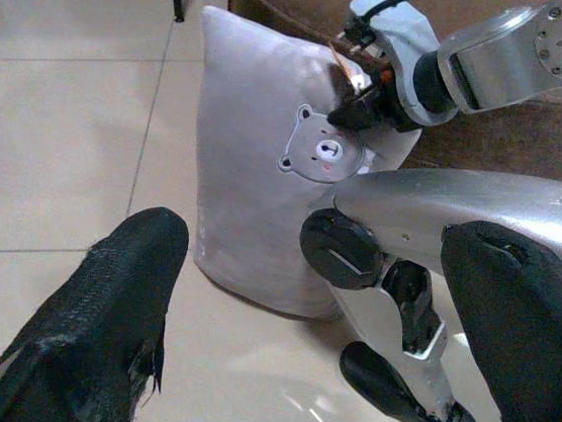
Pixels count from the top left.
### Is the spot at pixel <213, 222> farther from the camera than the spot at pixel <216, 119>?
1: No
2: Yes
2

### What is the direct line distance between the spot at pixel <276, 339> and the spot at pixel <60, 303>?
1: 13 centimeters
2: 28 centimeters
3: 59 centimeters
4: 124 centimeters
3

### Camera-to-spot at pixel <60, 303> range?
1: 13 centimeters
2: 25 centimeters
3: 6 centimeters
4: 3 centimeters
3

### Which is farther out, the spot at pixel <204, 402> or the spot at pixel <391, 155>?
1: the spot at pixel <204, 402>
2: the spot at pixel <391, 155>
1

### is the spot at pixel <276, 339> nearer to camera compared to the spot at pixel <291, 192>
1: Yes
2: No
2

### Roughly how far is the spot at pixel <391, 155> from the spot at pixel <216, 119> in the actual scene?
1: 19 centimeters
2: 40 centimeters
1

